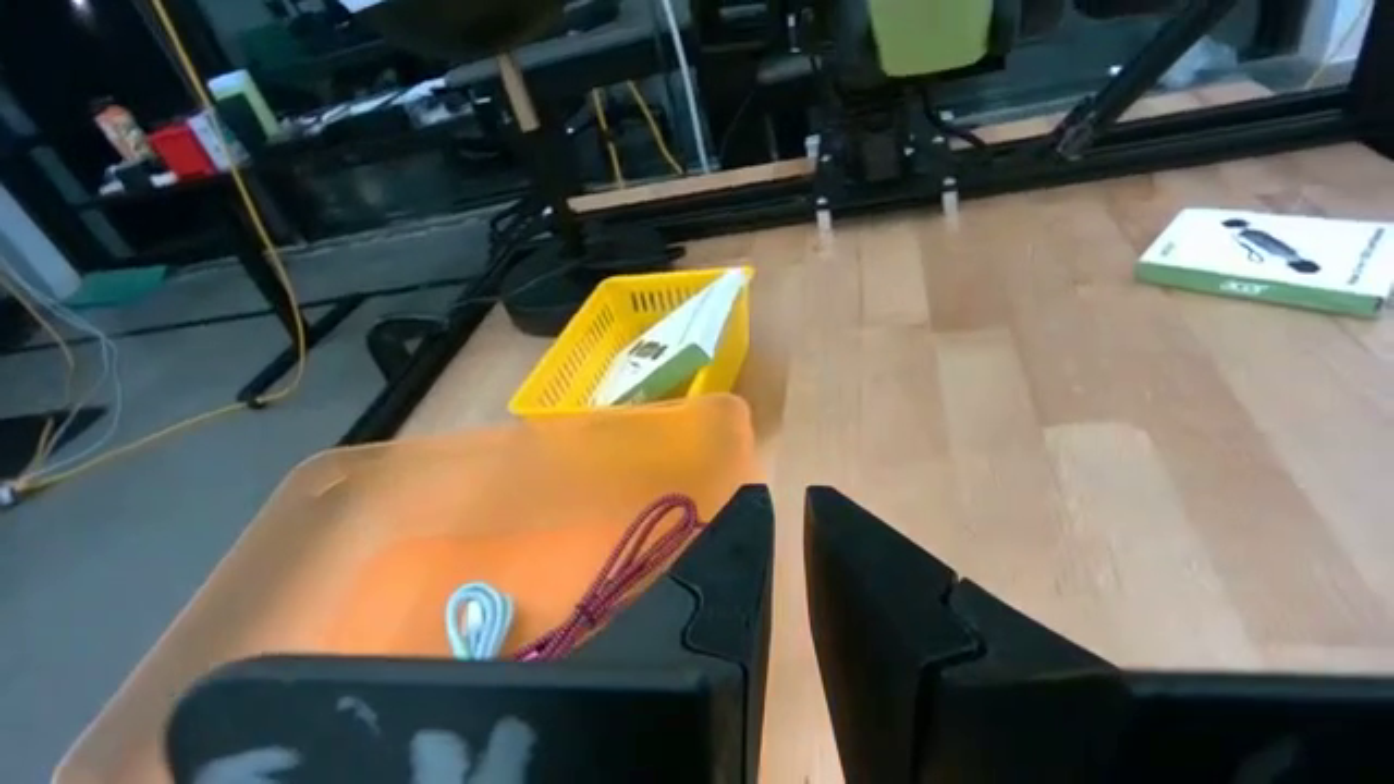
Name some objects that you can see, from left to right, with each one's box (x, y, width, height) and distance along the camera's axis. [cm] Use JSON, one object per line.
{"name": "orange plastic bin", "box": [54, 394, 708, 390], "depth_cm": 40.0}
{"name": "light blue cable", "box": [444, 581, 70, 79], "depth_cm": 32.7}
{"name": "yellow plastic basket", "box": [510, 268, 239, 150], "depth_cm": 50.6}
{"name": "dark red cable", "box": [514, 494, 190, 166], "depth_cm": 34.2}
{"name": "white green box", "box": [1135, 209, 259, 109], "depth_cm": 39.2}

